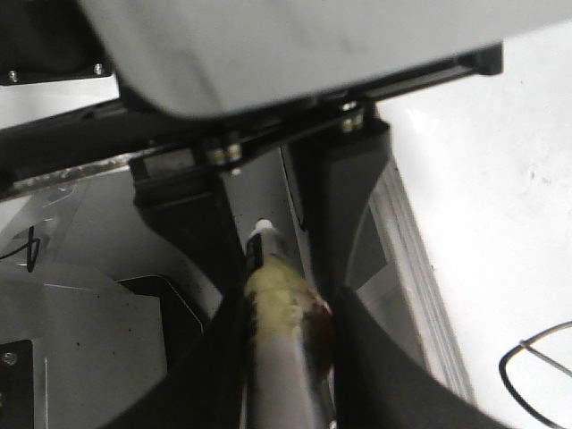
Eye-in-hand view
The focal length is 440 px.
**How far back from the lens is the spot at (220, 103) (cm)?**
10.1

**How far back from the lens is the spot at (84, 397) (cm)?**
55.2

**How far back from the lens is the spot at (129, 140) (cm)?**
12.0

**How far back from the lens is the spot at (430, 196) (cm)?**
26.1

**How far back from the lens is the spot at (266, 402) (cm)?**
8.3

**How far back from the lens is the spot at (414, 140) (cm)?**
27.4

